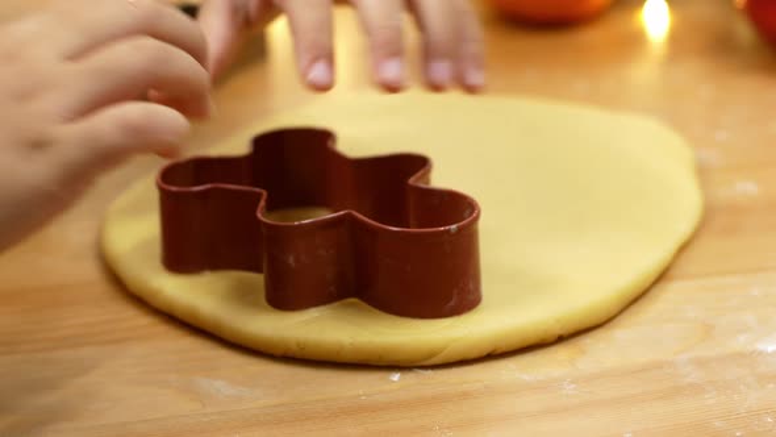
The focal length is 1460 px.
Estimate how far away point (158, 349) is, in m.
0.393
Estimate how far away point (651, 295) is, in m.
0.413
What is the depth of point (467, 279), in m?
0.386
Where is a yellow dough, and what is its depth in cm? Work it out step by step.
Position in the image: (529, 225)
Edge pixels: (124, 278), (697, 188)
Size in pixels = sqrt((697 - 124)**2 + (278 - 188)**2) = 580 px
True size ~ 17.5 cm
Depth = focal length * true size / size in pixels = 1460 * 17.5 / 580 = 44.1 cm
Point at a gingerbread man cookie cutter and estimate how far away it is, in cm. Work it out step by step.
Position in the image: (330, 249)
Edge pixels: (159, 194), (478, 254)
Size in pixels = sqrt((478 - 159)**2 + (254 - 194)**2) = 325 px
True size ~ 9.0 cm
Depth = focal length * true size / size in pixels = 1460 * 9.0 / 325 = 40.4 cm
